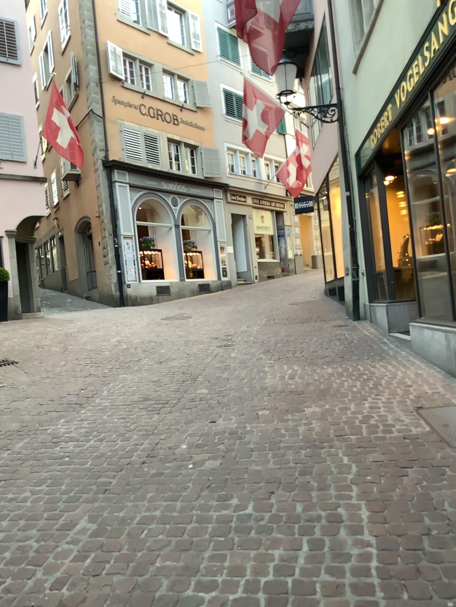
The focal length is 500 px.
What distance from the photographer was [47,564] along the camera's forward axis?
2.30 metres

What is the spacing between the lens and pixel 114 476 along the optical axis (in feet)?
10.4

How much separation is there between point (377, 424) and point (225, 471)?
3.97 ft

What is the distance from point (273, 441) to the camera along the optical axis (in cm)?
349

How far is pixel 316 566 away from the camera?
6.78 ft

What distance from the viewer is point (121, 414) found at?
449 centimetres

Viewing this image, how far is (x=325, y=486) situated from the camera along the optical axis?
273 cm

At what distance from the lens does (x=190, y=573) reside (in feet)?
6.95

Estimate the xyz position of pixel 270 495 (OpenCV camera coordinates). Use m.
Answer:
(0.23, 1.07, 2.70)

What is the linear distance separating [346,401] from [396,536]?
2.01 m

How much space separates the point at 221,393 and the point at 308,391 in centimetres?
86

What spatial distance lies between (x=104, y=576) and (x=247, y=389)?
114 inches

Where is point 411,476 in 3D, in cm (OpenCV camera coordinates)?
(100, 98, 274)

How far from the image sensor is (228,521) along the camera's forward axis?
2484 mm

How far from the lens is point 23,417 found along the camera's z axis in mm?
4625

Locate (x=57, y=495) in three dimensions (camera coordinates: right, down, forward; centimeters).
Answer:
(-101, 118, 299)
